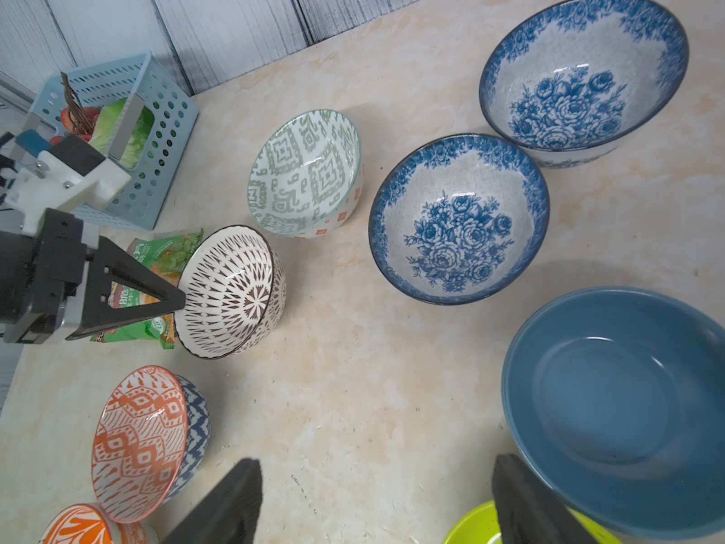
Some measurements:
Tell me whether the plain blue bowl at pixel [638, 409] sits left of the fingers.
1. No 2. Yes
1.
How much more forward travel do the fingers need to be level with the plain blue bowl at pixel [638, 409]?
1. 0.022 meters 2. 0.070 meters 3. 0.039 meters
2.
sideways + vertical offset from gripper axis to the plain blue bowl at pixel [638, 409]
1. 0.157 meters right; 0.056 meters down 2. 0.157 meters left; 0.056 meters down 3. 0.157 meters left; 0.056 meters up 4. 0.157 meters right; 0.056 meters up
1.
